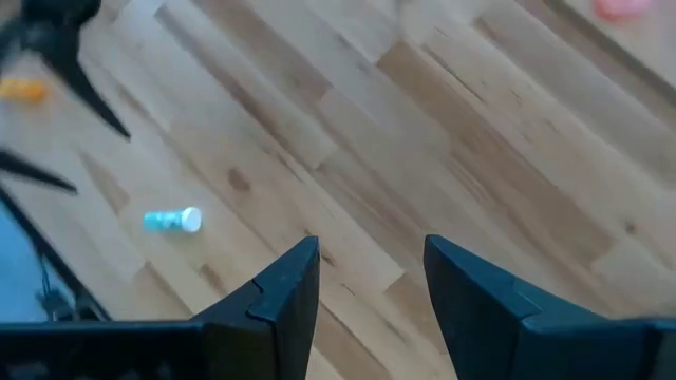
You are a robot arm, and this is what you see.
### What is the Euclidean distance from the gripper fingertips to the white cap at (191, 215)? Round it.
Approximately 34 centimetres

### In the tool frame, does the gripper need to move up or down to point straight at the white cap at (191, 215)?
Down

